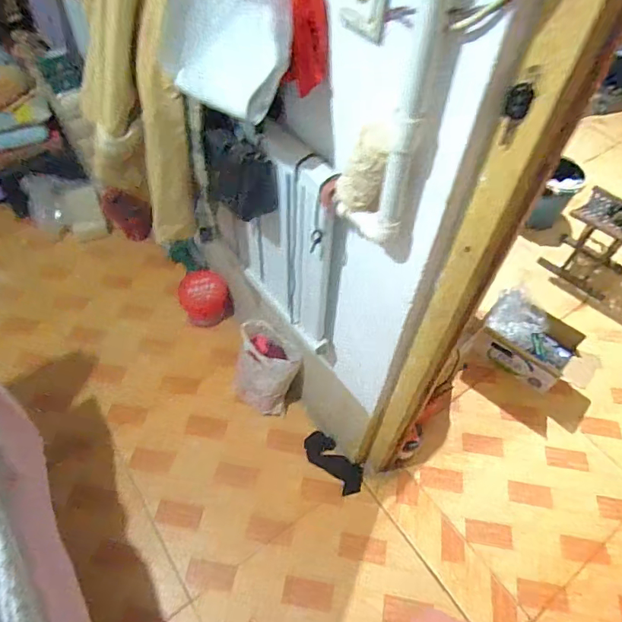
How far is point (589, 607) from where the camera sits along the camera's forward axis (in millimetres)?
1396

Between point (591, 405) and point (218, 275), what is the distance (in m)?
1.611

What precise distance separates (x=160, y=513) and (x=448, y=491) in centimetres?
98.1

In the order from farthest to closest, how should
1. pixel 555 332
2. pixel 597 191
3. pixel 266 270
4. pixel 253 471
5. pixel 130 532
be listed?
pixel 597 191
pixel 555 332
pixel 253 471
pixel 130 532
pixel 266 270

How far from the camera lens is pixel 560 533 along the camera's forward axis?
1.493m

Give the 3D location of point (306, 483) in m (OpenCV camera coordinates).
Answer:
(-0.017, 0.600, 1.604)

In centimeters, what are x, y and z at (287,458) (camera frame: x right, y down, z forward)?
(-8.5, 52.2, 164.1)

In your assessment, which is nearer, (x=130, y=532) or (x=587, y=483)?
(x=130, y=532)

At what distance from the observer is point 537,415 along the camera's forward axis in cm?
180.5

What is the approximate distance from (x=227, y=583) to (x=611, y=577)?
3.872 ft

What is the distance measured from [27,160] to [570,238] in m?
2.523

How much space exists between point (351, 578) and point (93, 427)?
106.9cm

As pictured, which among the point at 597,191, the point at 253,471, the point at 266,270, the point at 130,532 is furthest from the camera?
the point at 597,191

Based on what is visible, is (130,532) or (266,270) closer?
(266,270)

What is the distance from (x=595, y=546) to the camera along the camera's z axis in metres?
1.457

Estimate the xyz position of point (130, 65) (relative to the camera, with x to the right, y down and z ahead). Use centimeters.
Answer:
(-33.1, -45.1, 84.8)

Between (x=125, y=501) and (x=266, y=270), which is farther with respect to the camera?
(x=125, y=501)

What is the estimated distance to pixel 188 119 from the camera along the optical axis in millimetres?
916

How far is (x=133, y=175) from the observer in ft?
3.837

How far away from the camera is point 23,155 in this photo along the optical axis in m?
1.868

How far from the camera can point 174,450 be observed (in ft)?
5.271

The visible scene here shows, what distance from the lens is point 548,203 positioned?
2331 millimetres

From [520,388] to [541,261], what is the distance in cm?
83.0
